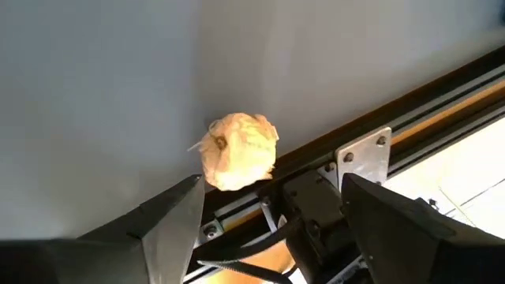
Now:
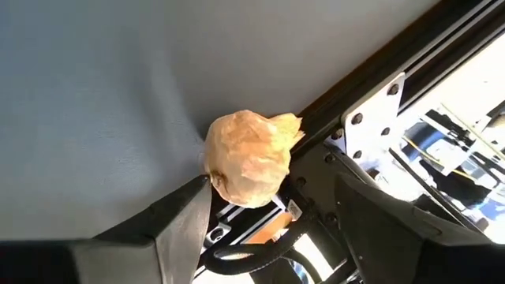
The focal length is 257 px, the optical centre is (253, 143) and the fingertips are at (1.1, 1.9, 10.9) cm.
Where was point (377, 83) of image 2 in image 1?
[366, 132]
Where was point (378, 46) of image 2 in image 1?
[365, 112]
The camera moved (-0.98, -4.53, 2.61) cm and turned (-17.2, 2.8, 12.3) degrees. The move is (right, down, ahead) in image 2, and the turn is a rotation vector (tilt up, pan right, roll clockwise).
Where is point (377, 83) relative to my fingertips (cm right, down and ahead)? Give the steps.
In image 1: (366, 132)
Lens distortion: small
With the camera's turn undone = (366, 132) rotated by (17.2, -2.8, -12.3) degrees = (345, 28)
Shift in y = 28 - 83 = -55 px
Pixels from centre = 28 - 143 = -115 px
Depth = (focal length · move down - pixels from centre · move ahead) / shift = (257 · (-4.53) - (-115) · 2.61) / (-55) = (-1164.21 - (-300.15)) / (-55) = -864.06 / (-55) = 15.7 cm
Right of the camera = (x - centre x) · depth / focal length = (377 - 253) · 15.7 / 257 = 7.6 cm
Down from the camera = (y - centre y) · depth / focal length = (83 - 143) · 15.7 / 257 = -3.7 cm
Offset = (right, down, depth) - fingertips = (7.6, -3.7, 15.7) - (1.1, 1.9, 10.9) = (6.5, -5.6, 4.8) cm
Would the fingertips close on that exact spot? no
